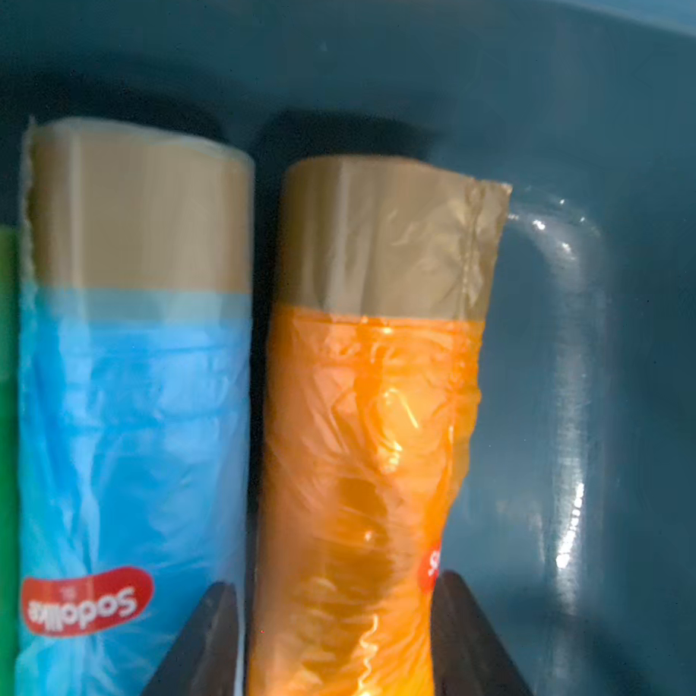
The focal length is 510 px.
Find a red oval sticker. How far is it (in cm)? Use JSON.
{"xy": [81, 607], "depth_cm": 8.6}
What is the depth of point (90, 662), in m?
0.086
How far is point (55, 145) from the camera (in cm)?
8.0
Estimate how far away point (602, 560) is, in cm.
16.5
